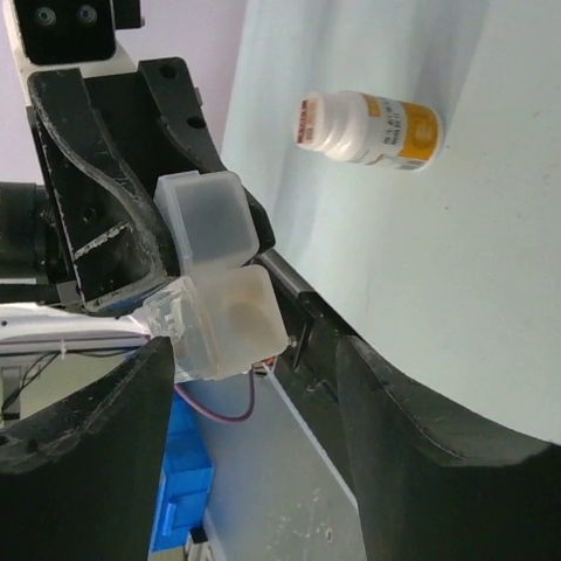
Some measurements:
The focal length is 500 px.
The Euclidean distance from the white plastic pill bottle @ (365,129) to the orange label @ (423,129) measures 2.1 in.
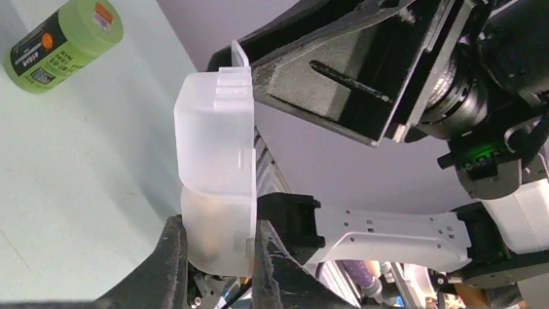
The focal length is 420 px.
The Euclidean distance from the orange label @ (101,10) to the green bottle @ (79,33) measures 1.3 in.
